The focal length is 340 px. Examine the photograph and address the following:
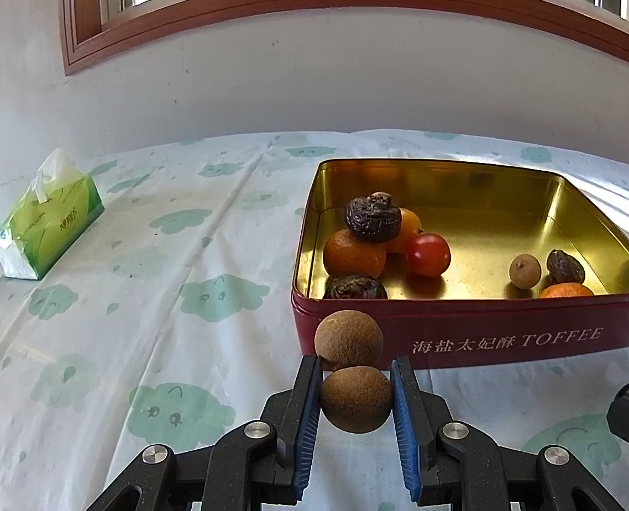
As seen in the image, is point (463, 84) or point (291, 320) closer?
point (291, 320)

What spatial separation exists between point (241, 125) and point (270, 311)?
552 mm

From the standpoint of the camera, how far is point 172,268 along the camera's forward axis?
0.261 m

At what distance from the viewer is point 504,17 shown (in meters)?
0.432

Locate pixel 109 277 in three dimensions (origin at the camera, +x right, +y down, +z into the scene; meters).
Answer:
(-0.182, 0.016, 0.261)

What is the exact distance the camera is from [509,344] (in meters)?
0.153

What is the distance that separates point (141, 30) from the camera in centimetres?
54.0

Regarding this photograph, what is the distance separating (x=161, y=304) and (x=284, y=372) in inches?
4.41

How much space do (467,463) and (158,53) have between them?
0.801 m

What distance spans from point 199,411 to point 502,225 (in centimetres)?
28.3

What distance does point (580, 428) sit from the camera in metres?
0.121

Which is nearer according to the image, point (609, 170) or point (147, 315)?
point (147, 315)

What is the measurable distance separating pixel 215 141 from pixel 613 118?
0.809 metres

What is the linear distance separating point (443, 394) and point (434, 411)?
0.082m

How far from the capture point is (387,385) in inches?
4.10

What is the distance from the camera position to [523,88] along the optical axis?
508 millimetres

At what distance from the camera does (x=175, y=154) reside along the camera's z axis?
0.503 m

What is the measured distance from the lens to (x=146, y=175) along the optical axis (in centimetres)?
44.9

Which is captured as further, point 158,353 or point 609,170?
point 609,170

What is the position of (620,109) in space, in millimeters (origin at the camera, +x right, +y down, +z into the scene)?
(645, -341, 458)

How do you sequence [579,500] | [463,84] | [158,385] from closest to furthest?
[579,500] → [158,385] → [463,84]

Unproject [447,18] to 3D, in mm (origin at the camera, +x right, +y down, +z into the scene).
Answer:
(222, -435, 469)

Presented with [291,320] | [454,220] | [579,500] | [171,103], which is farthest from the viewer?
[171,103]
